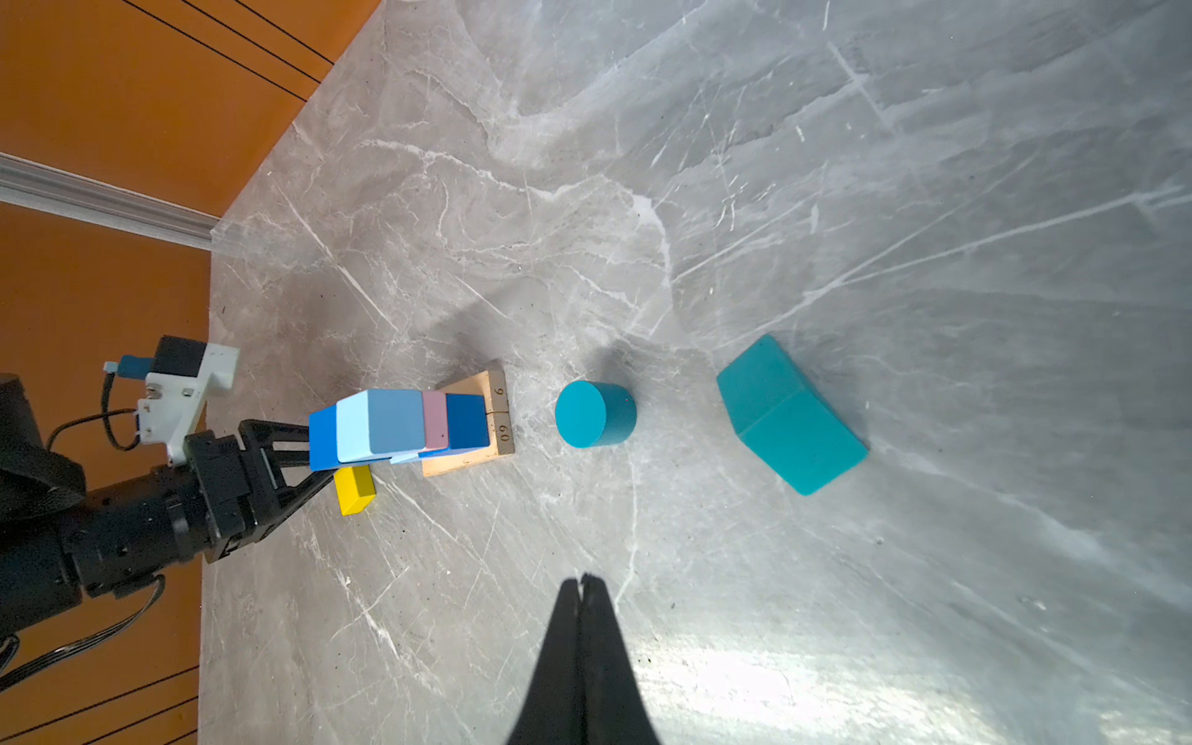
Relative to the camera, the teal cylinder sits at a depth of 19.4 centimeters.
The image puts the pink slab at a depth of 22.6 centimeters.
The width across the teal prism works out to 3.1 centimeters.
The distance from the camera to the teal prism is 15.2 centimeters.
